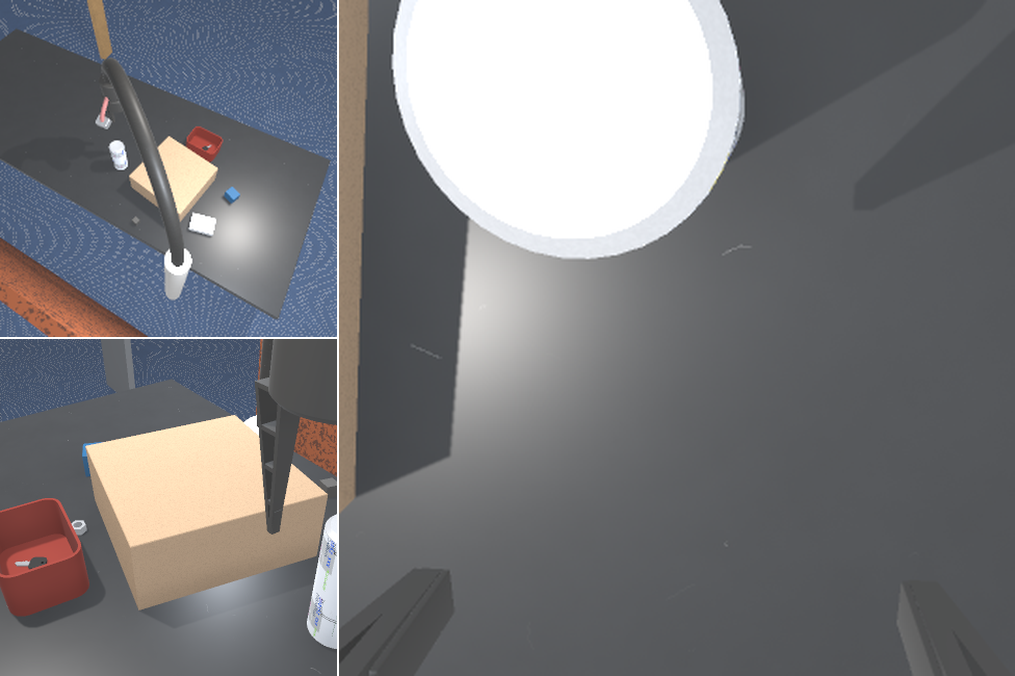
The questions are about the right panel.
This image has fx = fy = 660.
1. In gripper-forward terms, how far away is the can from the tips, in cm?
It's 1.4 centimeters.
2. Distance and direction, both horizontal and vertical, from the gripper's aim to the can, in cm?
Correction is 1.5 centimeters left and 7.4 centimeters up.
